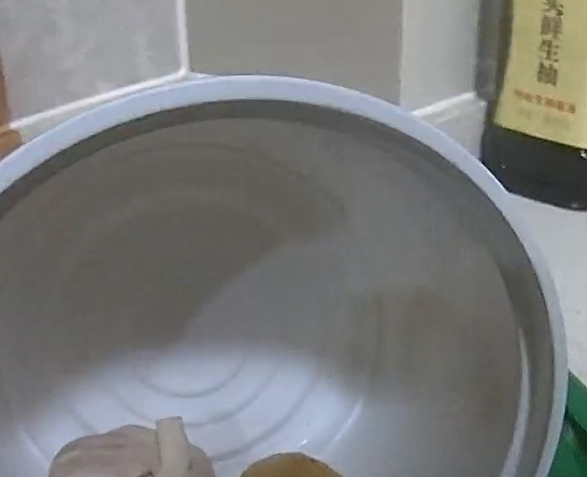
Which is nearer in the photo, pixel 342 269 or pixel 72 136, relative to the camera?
pixel 72 136

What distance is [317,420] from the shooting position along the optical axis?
0.544 ft

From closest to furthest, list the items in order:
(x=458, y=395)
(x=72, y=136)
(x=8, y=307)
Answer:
1. (x=72, y=136)
2. (x=8, y=307)
3. (x=458, y=395)

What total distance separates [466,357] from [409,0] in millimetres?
276

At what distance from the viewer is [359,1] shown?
14.97 inches

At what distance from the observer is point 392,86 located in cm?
38.6

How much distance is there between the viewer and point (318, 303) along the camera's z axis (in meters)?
0.155

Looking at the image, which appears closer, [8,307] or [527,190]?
[8,307]

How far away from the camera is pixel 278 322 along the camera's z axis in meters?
0.158

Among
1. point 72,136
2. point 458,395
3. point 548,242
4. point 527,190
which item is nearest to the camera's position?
point 72,136

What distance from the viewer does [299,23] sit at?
16.44 inches

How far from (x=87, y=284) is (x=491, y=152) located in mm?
357

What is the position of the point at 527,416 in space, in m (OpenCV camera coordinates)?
(0.052, 0.038, 0.136)

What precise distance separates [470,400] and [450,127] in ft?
0.978

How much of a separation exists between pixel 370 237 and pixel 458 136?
301 mm

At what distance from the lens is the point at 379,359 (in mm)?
159

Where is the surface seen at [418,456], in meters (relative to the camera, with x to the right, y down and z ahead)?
(0.030, 0.052, 0.152)

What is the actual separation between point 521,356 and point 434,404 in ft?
0.089

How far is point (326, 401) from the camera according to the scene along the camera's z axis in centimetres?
16.5

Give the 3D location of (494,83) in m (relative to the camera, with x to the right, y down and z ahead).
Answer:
(0.135, -0.108, 0.430)

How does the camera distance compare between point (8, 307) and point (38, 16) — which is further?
point (38, 16)

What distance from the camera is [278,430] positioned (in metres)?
0.166

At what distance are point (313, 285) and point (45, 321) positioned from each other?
60mm
